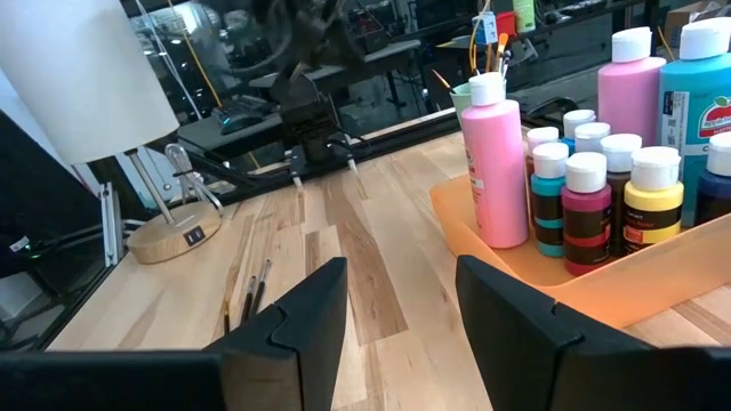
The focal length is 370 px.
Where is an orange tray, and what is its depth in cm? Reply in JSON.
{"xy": [679, 268], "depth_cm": 23.7}
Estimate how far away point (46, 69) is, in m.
0.440
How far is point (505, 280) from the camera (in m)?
0.086
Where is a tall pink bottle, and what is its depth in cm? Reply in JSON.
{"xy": [491, 119], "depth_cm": 30.5}
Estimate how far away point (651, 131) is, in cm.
31.8
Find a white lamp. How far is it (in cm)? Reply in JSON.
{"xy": [74, 64], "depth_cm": 44.7}
